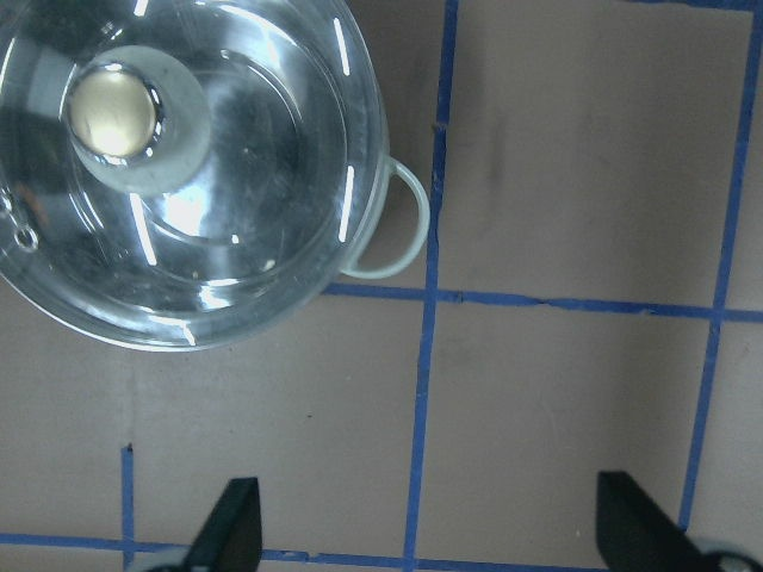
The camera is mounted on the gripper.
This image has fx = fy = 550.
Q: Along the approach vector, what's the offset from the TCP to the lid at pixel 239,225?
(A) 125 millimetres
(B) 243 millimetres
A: (B) 243 millimetres
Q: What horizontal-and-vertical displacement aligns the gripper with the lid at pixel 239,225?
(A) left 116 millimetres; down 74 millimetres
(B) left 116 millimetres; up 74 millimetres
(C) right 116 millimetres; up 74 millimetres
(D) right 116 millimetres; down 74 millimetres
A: (B) left 116 millimetres; up 74 millimetres
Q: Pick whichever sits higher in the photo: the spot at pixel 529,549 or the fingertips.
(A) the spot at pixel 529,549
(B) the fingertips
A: (B) the fingertips
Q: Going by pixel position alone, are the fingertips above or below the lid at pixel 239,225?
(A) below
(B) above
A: (A) below
